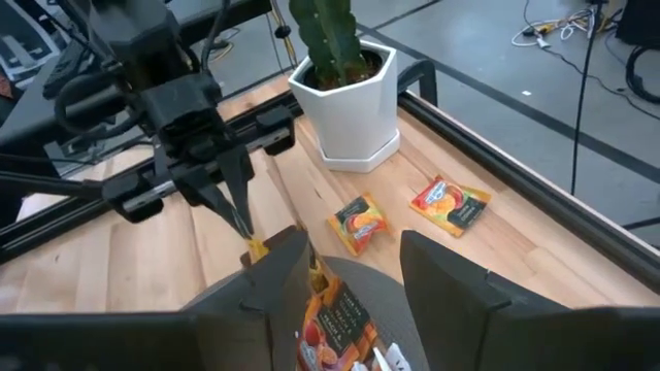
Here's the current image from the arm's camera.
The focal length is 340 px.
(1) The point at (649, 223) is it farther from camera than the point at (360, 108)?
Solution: Yes.
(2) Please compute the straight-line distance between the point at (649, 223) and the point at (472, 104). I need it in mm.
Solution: 961 millimeters.
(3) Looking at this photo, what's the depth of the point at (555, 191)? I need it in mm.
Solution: 370 millimeters.
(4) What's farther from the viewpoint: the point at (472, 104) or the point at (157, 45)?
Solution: The point at (472, 104).
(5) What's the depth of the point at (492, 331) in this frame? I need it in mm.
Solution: 61 millimeters.
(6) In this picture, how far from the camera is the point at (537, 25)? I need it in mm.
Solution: 2202 millimeters.
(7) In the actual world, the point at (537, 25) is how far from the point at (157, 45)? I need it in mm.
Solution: 2649 millimeters.
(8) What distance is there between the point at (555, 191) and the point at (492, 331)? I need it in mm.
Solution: 383 millimeters.
